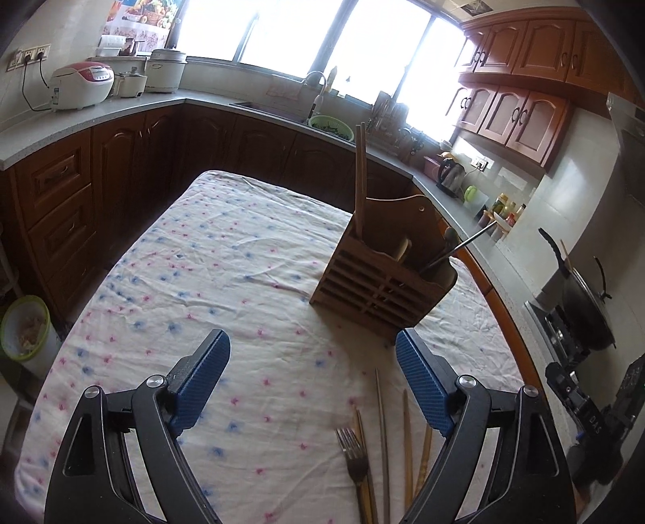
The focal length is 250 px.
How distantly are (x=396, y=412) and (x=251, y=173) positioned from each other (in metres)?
1.403

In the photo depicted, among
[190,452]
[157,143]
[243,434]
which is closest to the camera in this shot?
[190,452]

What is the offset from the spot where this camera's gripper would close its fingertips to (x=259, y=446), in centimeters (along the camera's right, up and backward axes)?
(-4.5, -12.7, -4.5)

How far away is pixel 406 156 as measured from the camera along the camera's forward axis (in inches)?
62.16

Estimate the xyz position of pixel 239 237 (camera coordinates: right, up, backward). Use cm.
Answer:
(-11.3, 4.3, -38.7)

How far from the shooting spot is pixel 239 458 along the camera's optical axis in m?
0.160

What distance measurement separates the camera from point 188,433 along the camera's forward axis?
160 mm

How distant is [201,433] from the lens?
164mm

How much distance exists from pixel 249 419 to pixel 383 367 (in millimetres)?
182

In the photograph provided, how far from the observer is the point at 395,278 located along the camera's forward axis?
10.96 inches

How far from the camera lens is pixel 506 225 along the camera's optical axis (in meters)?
0.918

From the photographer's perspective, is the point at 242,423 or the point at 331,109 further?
the point at 331,109

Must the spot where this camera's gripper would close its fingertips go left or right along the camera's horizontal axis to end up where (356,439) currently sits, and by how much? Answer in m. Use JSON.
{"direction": "right", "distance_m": 0.047}

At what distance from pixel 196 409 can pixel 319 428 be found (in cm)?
18.1

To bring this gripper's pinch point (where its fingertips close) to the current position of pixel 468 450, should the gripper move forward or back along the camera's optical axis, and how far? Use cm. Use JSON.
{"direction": "back", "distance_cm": 8.9}

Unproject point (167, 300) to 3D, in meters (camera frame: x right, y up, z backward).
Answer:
(-0.165, -0.041, -0.252)

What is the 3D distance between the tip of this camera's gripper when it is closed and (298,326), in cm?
17.4

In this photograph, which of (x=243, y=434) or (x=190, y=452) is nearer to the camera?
(x=190, y=452)

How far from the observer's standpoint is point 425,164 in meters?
1.653

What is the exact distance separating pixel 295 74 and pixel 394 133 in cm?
93.1

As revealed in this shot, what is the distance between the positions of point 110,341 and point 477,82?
2131mm

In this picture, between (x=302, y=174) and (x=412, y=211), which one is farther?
(x=302, y=174)

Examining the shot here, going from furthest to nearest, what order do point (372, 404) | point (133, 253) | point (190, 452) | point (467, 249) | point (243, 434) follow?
1. point (467, 249)
2. point (133, 253)
3. point (372, 404)
4. point (243, 434)
5. point (190, 452)

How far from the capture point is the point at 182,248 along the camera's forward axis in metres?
0.321

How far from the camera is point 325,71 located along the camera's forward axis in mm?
1529

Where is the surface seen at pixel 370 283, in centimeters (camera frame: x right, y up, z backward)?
(7.2, -2.3, -29.4)

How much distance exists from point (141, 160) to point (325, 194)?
1.063 meters
